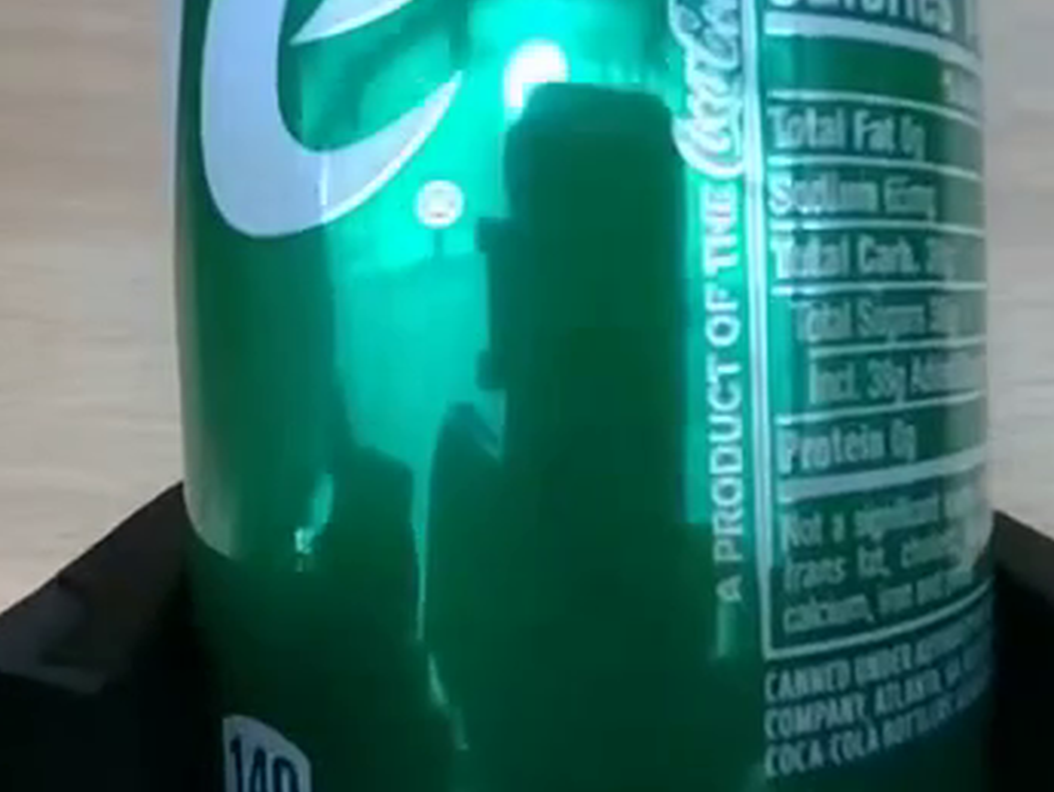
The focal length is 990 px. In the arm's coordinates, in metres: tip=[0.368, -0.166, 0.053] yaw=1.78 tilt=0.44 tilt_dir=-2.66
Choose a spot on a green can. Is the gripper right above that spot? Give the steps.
Green can: at (563, 313)
Going straight down, the gripper lands at: (574, 511)
Gap right in the image ≈ 0.001 m
Gap up in the image ≈ 0.017 m
Image right, in the arm's axes = (cos(yaw), sin(yaw)) = (cos(1.78), sin(1.78)) = (-0.208, 0.978)
Image up, in the arm's axes = (-sin(yaw), cos(yaw)) = (-0.978, -0.208)
Move = gap right × image right + gap up × image up = 0.001 × (-0.208, 0.978) + 0.017 × (-0.978, -0.208) = (-0.017, -0.003) m
Goal = tip + move = (0.368, -0.166) + (-0.017, -0.003) = (0.351, -0.169) m
Distance to move = √((-0.017)² + (-0.003)²) = 0.017 m
Lined up (within 0.02 m)? 0.017 < 0.02, so yes
